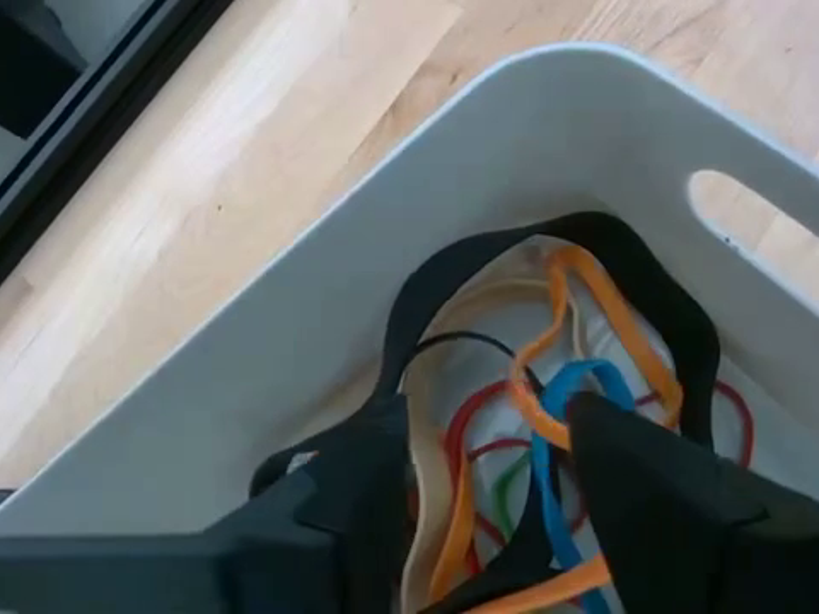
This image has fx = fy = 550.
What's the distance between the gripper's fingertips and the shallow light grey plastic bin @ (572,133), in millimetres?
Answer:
65 mm
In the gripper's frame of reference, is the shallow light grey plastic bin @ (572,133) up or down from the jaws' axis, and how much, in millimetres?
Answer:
up: 51 mm
